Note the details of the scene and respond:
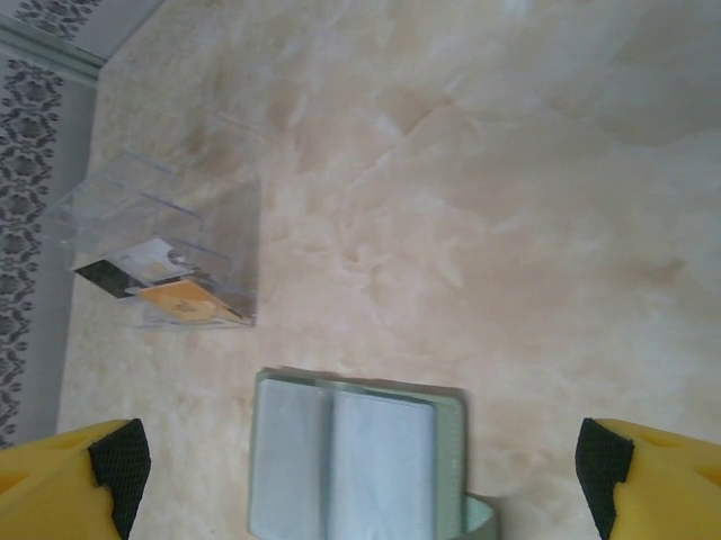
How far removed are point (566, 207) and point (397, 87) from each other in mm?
123

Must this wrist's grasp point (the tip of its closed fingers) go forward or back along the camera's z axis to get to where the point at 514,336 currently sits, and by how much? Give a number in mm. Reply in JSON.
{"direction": "forward", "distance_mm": 94}

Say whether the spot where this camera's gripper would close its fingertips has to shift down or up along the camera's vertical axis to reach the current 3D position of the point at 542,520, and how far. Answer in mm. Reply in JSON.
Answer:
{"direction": "down", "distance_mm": 61}

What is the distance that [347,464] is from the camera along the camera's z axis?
9.15 inches

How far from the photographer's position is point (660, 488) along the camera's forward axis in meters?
0.07

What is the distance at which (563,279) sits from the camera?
0.579 ft

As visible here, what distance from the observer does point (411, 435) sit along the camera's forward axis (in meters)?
0.21

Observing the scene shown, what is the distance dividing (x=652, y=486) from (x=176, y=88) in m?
0.52

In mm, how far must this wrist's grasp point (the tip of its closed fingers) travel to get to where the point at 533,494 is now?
119

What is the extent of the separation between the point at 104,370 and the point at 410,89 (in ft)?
1.57

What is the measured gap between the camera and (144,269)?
0.33 metres

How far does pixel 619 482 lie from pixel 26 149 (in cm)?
83.6

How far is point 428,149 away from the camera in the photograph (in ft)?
0.75

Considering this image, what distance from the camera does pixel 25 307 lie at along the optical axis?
653mm

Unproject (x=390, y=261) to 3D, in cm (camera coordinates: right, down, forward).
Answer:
(1.6, -0.7, 23.9)

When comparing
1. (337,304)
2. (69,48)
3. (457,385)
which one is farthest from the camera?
(69,48)

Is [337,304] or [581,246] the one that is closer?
[581,246]

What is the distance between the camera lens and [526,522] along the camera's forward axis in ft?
0.58

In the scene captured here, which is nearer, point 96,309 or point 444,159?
point 444,159

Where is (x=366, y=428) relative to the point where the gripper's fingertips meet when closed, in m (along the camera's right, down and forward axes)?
(0.002, 0.043, 0.133)

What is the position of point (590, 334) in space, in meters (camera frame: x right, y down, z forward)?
(0.087, 0.023, 0.167)

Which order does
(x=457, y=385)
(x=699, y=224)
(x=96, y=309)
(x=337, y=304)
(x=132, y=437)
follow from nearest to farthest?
(x=132, y=437) < (x=699, y=224) < (x=457, y=385) < (x=337, y=304) < (x=96, y=309)

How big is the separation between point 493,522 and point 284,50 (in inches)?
13.06

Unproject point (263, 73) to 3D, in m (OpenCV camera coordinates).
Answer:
(-0.078, -0.160, 0.350)

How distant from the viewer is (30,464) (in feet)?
0.23

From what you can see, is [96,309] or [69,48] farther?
[69,48]

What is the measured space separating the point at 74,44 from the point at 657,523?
0.87 meters
